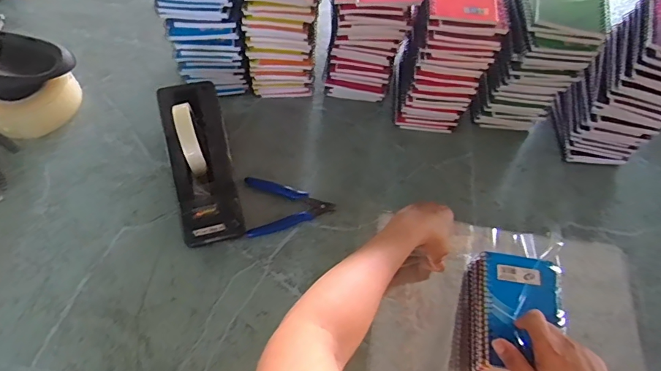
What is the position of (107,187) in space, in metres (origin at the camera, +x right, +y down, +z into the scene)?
(-0.307, 0.003, 0.606)

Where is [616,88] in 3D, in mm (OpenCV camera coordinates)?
(372, -127, 572)

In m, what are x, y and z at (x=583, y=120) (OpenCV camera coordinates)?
(0.363, -0.093, 0.633)

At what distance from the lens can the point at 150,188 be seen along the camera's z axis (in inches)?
24.03

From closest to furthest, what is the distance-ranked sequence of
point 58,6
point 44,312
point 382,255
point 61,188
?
1. point 382,255
2. point 44,312
3. point 61,188
4. point 58,6

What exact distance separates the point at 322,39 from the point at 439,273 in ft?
1.269

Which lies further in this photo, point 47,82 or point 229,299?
point 47,82

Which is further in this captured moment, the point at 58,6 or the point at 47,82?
the point at 58,6

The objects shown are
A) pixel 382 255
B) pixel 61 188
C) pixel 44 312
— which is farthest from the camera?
pixel 61 188

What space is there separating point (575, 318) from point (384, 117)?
385 mm

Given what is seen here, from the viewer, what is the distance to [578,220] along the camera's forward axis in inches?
25.42

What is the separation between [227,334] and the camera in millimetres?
531

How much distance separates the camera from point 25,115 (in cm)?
63.1

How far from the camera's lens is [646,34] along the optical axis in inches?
20.68

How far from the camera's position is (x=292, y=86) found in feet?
2.277

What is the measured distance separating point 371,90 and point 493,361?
0.414 metres

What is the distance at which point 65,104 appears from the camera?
2.149 feet

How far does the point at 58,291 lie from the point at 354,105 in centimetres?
48.6

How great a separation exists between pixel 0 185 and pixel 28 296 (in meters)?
0.172

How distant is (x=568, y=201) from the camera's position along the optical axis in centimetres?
66.2

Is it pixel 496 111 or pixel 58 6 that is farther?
pixel 58 6

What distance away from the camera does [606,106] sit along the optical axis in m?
0.596

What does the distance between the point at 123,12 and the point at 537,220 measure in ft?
2.529
